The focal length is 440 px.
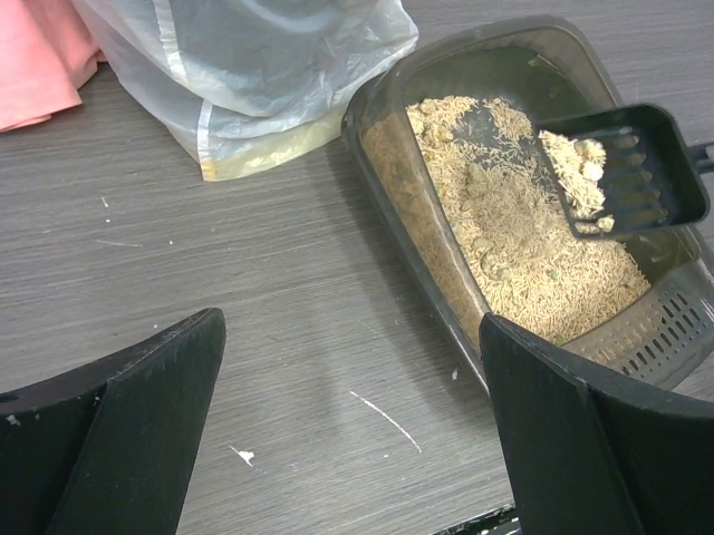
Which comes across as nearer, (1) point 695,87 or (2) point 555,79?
(2) point 555,79

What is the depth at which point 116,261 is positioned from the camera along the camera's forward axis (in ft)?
1.182

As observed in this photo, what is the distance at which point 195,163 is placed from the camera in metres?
0.398

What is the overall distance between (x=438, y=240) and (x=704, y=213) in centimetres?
18.4

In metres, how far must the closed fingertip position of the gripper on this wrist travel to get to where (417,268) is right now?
0.203

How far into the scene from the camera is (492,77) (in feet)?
1.502

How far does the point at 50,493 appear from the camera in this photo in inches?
2.59

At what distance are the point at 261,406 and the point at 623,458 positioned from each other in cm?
31.6

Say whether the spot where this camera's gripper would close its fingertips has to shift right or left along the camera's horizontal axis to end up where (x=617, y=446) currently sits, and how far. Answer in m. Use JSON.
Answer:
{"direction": "right", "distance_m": 0.045}

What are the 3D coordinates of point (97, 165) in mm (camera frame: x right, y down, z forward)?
(-229, -92, 379)

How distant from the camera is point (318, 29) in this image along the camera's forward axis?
1.026ft

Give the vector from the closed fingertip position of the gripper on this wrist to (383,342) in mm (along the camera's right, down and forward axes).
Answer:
(25, 48, 236)

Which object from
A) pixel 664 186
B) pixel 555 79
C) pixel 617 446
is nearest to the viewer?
pixel 617 446

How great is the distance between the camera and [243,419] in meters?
0.346

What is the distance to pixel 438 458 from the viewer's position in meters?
0.367

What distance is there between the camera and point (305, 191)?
0.411 metres

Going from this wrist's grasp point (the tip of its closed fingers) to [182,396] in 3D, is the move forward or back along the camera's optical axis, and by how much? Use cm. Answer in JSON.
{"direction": "back", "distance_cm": 3.7}

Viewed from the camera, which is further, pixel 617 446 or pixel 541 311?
pixel 541 311

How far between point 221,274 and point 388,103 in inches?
7.75

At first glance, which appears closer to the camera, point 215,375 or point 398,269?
point 215,375

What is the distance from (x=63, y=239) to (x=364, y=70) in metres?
0.312

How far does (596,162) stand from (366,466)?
11.70 inches

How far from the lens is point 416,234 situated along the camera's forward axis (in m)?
0.342

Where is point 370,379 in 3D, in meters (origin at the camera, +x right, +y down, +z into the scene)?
(0.011, 0.094, 0.374)

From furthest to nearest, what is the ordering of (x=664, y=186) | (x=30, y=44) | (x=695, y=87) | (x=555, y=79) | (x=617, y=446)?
(x=695, y=87), (x=555, y=79), (x=30, y=44), (x=664, y=186), (x=617, y=446)

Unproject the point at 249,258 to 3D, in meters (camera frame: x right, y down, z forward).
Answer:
(-0.095, -0.010, 0.383)

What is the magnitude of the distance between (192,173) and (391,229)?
0.623ft
